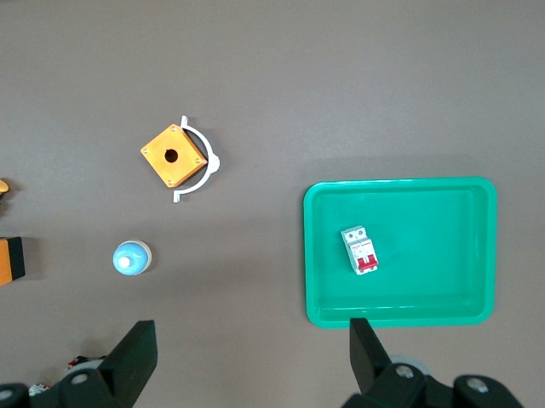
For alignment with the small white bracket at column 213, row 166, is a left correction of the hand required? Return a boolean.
True
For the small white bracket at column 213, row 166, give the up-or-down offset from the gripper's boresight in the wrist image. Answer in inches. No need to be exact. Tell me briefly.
Just 3in up.
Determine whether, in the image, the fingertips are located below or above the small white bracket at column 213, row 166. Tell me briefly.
The fingertips appear below the small white bracket at column 213, row 166 in the image.
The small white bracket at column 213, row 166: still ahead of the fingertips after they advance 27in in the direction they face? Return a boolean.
False
